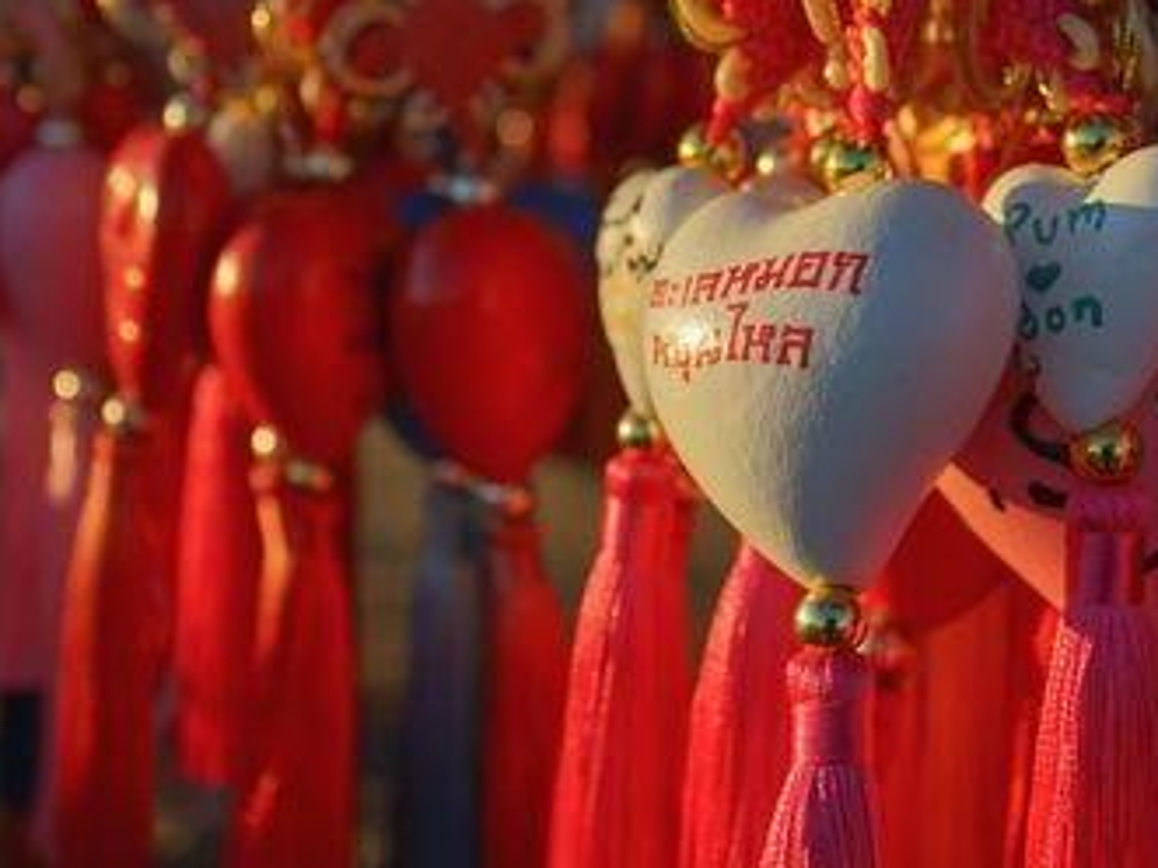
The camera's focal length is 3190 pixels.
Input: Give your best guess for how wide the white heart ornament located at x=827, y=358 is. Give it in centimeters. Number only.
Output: 5.0
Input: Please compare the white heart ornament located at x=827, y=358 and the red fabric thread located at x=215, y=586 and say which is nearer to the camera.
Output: white heart ornament
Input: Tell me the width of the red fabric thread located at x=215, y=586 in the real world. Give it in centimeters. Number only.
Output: 1.5
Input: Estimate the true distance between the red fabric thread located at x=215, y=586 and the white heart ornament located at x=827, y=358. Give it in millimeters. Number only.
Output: 205
